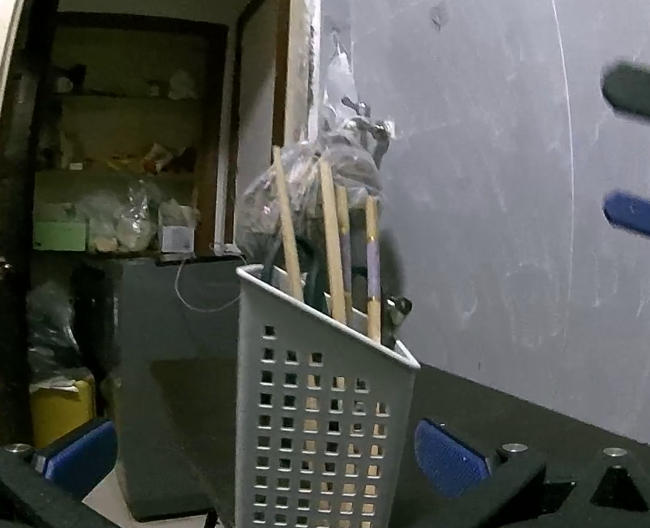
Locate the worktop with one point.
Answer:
(540, 440)

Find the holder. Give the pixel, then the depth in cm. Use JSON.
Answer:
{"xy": [320, 428], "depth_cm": 18.8}

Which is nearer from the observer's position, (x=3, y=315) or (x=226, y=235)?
(x=3, y=315)

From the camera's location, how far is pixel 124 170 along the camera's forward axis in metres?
2.031

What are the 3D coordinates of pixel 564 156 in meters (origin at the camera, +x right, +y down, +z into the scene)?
(0.346, -0.159, 0.591)

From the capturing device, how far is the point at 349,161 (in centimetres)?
80.4

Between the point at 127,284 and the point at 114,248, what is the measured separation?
0.886 m

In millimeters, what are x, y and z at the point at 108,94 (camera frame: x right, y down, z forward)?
(-1024, -856, 1987)

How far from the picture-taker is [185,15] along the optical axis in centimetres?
208.3

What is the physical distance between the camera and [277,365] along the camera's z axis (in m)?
0.187

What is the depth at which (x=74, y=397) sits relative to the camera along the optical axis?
1.552m

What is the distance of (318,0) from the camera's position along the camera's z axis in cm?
108.7

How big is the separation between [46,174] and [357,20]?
63.26 inches

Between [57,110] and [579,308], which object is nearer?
[579,308]

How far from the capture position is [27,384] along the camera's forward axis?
144.5 cm

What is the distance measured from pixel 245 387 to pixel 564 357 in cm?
54.5

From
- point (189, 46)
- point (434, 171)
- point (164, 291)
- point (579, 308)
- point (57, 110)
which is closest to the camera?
point (579, 308)

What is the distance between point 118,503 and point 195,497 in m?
0.298

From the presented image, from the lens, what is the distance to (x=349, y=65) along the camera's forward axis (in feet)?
3.664
